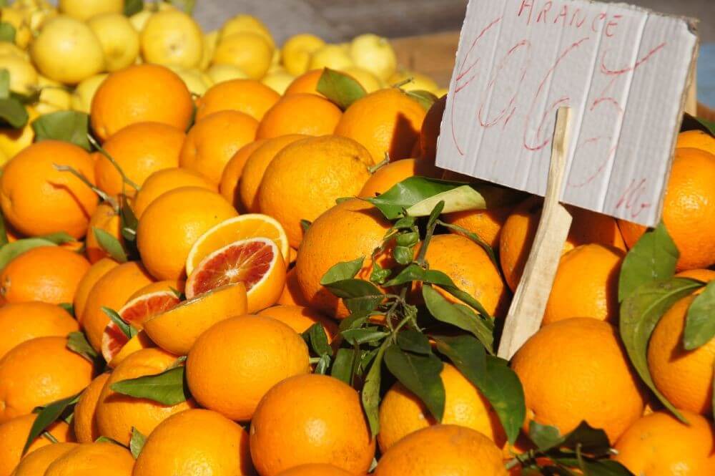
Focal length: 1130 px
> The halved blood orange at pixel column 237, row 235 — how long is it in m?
0.066
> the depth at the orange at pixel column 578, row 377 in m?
0.617
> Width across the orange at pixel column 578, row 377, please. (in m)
0.075
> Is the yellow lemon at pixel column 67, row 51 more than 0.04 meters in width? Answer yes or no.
Yes
